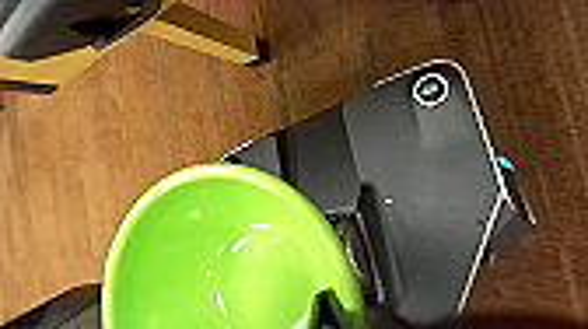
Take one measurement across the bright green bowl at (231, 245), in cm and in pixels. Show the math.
Real span ≈ 10.9 cm
Endpoints: (113, 245), (341, 245)
Span in the image = 341 - 113 = 228 px
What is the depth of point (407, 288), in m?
0.560
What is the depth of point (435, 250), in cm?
53.3
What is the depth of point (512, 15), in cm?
70.1
